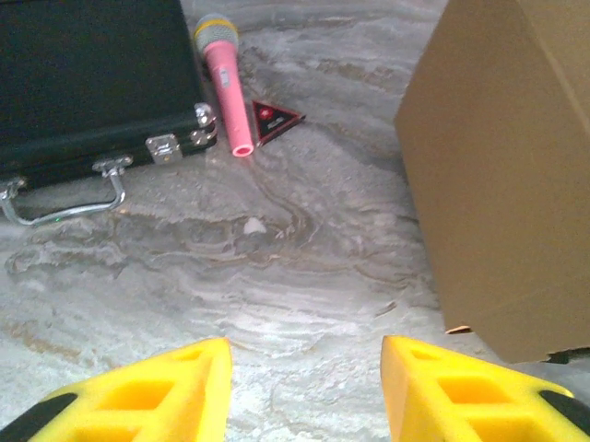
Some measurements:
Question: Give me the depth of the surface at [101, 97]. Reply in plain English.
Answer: It's about 327 mm away.

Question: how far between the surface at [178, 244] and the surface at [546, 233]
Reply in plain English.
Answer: The distance is about 292 mm.

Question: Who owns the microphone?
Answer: I can't tell from the photo.

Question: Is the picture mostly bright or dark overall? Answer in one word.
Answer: Bright

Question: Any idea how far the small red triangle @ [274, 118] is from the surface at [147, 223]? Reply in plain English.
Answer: Best guess: 176 mm.

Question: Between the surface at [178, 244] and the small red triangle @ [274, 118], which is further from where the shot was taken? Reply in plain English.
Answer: The small red triangle @ [274, 118] lies farther out.

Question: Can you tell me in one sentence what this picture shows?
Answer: A yellow gripper reaches over a grey marbled surface holding a black case with a metal handle, a pink microphone, a small dark triangular item with red on it, and a cardboard box.

